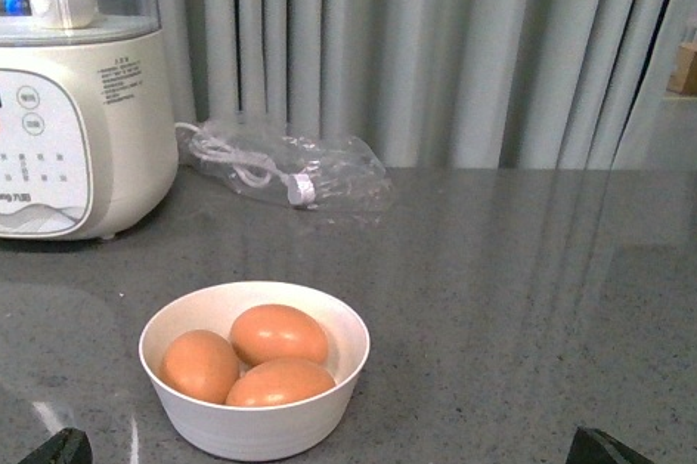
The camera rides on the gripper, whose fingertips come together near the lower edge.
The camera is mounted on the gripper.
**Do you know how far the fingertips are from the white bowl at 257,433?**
~175 millimeters

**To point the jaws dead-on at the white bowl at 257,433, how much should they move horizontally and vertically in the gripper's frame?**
left by 14 millimeters, down by 115 millimeters

